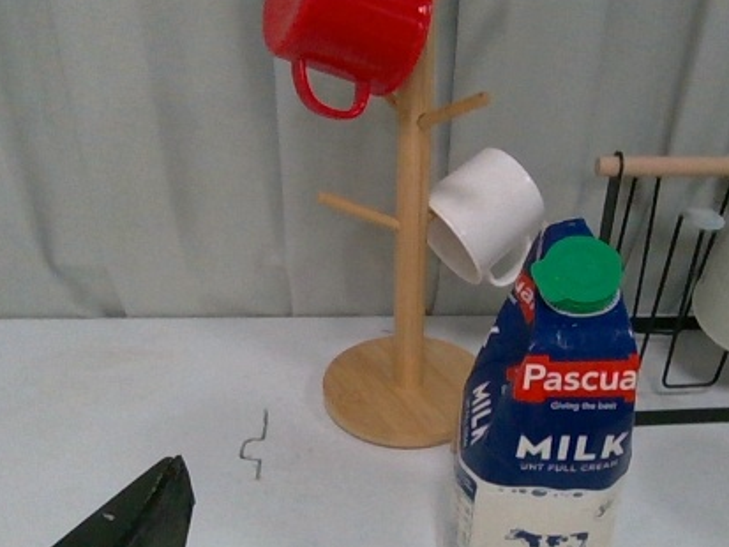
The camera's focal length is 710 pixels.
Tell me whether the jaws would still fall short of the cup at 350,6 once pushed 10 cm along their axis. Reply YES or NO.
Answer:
YES.
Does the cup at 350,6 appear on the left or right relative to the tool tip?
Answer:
left
